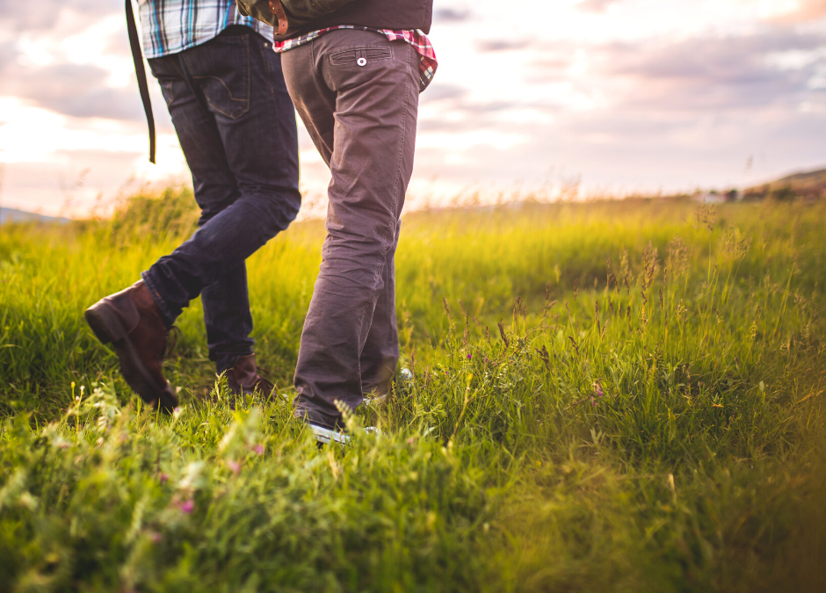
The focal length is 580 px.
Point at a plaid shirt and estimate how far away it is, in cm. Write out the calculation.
Pixel: (390, 35)
Edges: (272, 44), (434, 54)
Span in the image = sqrt((434 - 272)**2 + (54 - 44)**2) = 162 px
Actual span ~ 36.5 cm
Depth = focal length * actual span / span in the image = 580 * 36.5 / 162 = 130.7 cm
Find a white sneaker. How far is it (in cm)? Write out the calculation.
Pixel: (335, 434)
Edges: (313, 435), (378, 433)
Span in the image = sqrt((378 - 313)**2 + (435 - 433)**2) = 65 px
Actual span ~ 13.5 cm
Depth = focal length * actual span / span in the image = 580 * 13.5 / 65 = 120.5 cm
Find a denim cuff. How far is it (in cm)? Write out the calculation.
Pixel: (158, 300)
Edges: (142, 271), (171, 326)
Span in the image = sqrt((171 - 142)**2 + (326 - 271)**2) = 62 px
Actual span ~ 15.3 cm
Depth = focal length * actual span / span in the image = 580 * 15.3 / 62 = 143.1 cm
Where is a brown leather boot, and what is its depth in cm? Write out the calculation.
Pixel: (135, 340)
Edges: (116, 292), (165, 410)
Span in the image = sqrt((165 - 116)**2 + (410 - 292)**2) = 128 px
Actual span ~ 30.8 cm
Depth = focal length * actual span / span in the image = 580 * 30.8 / 128 = 139.6 cm
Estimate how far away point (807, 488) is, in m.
1.02
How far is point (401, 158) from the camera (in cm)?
128.9
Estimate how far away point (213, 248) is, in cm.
147.5
